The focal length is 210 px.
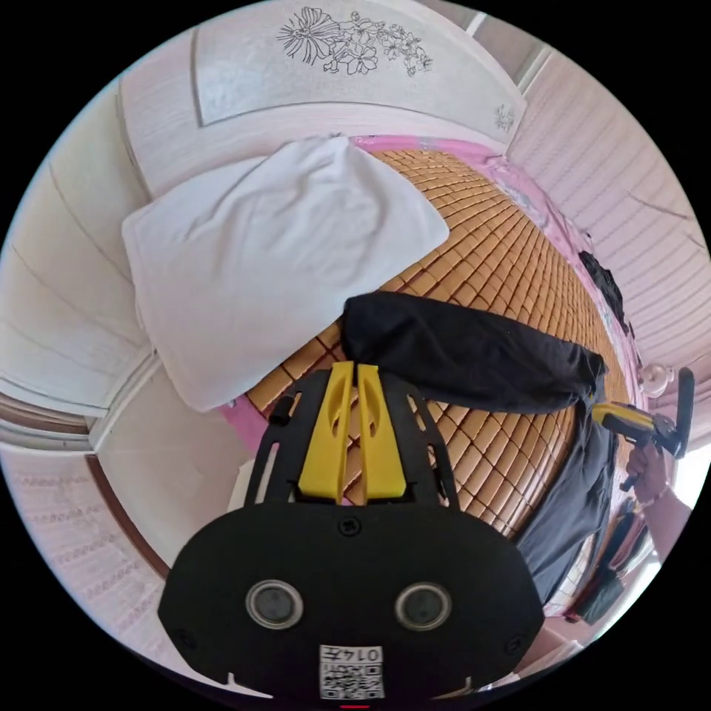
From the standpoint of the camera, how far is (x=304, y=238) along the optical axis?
21.2cm

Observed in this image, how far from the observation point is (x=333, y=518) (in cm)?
4.8

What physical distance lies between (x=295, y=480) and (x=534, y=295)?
0.521 metres

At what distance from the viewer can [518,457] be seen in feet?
0.761

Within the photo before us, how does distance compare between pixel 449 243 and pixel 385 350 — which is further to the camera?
pixel 449 243

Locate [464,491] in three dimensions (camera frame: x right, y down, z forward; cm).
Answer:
(13.3, 16.0, 21.0)

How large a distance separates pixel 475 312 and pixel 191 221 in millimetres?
407

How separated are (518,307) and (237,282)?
44.2cm

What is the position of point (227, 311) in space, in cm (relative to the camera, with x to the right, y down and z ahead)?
(-13.1, -5.2, 18.4)

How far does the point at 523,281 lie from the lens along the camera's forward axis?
34.1 centimetres

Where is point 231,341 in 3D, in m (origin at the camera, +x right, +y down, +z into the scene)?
(-0.123, -0.021, 0.183)

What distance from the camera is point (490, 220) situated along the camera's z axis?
1.277 ft

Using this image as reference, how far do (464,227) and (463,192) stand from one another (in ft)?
0.640

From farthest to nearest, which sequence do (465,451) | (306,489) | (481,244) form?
(481,244), (465,451), (306,489)

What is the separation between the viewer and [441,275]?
0.951 ft

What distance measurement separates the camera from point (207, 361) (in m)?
0.175

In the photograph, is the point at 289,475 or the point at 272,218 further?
the point at 272,218

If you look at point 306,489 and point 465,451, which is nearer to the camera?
point 306,489

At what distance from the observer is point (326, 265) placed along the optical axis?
216 mm

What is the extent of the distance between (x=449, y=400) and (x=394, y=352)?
87 millimetres

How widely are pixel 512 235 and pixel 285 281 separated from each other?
1.905 feet

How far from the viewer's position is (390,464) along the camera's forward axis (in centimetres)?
6.8

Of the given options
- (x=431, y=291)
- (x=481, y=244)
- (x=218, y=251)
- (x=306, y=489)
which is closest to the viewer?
(x=306, y=489)
